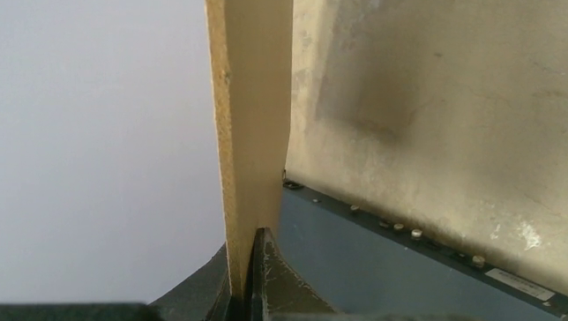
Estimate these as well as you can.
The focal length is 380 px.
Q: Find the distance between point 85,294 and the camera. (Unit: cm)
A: Approximately 60.6 centimetres
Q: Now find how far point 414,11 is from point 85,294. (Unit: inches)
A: Approximately 24.9 inches
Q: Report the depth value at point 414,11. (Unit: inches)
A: Approximately 16.0 inches
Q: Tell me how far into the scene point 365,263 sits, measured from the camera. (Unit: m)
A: Approximately 0.445 metres
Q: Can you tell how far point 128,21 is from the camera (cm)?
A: Approximately 54.8 centimetres
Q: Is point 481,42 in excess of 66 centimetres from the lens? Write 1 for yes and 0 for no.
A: 0
